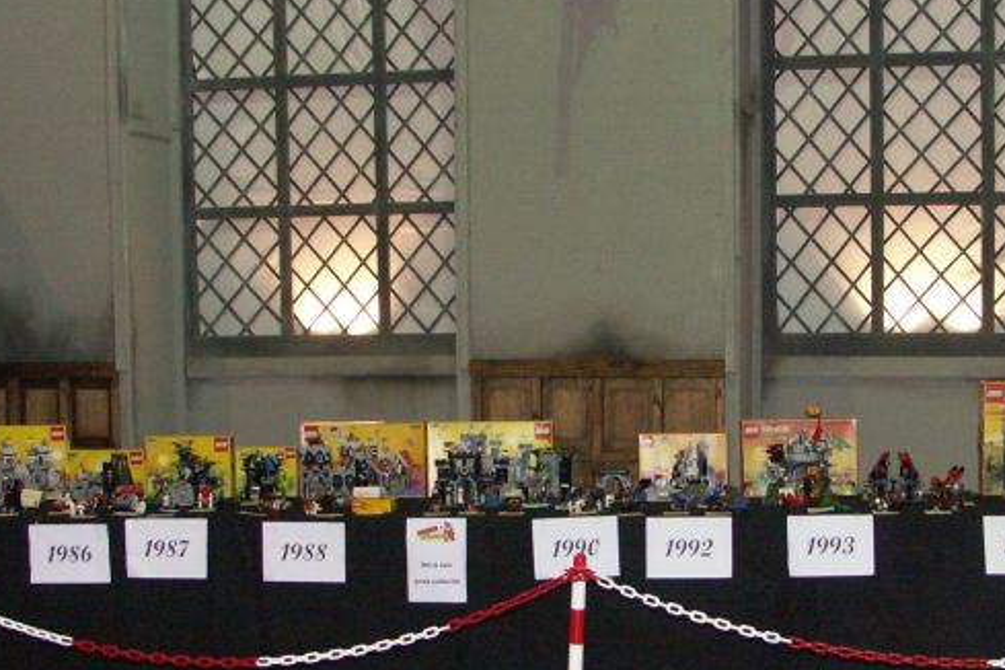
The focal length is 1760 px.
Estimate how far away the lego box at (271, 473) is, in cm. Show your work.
Endpoints: (236, 473), (299, 473)
Actual size ≈ 24.5 cm
Apparent size = 299 − 236 = 63 px
Distance = focal length × actual size ÷ apparent size = 1760 × 24.5 ÷ 63 = 684.4 cm
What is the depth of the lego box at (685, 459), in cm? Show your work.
Endpoints: (638, 460), (728, 460)
Actual size ≈ 34.9 cm
Apparent size = 728 − 638 = 90 px
Distance = focal length × actual size ÷ apparent size = 1760 × 34.9 ÷ 90 = 682.5 cm
